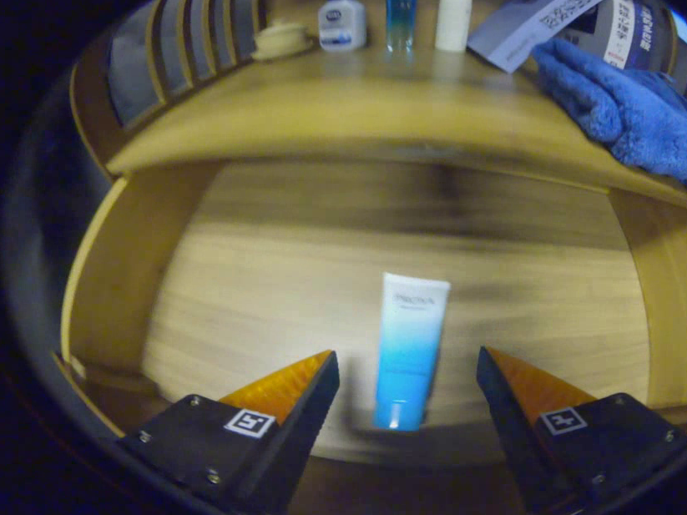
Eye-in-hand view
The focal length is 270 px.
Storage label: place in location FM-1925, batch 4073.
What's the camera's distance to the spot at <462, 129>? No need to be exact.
12 centimetres
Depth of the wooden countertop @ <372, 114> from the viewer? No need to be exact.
14 centimetres
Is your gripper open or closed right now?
It is open.
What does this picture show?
It shows an open wooden drawer with a white-and-blue tube lying inside, seen between the two fingers of a gripper.
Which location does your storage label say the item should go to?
The item should go to location FM-1925.
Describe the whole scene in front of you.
I'm looking down into an open, light wooden drawer that holds a single white-and-blue tube. On the wooden surface beyond it are some small bottles and containers, with a blue cloth on the right. My two dark gripper fingers with orange inner parts are visible at the bottom of the view.
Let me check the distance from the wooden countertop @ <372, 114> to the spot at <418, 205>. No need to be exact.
12 centimetres
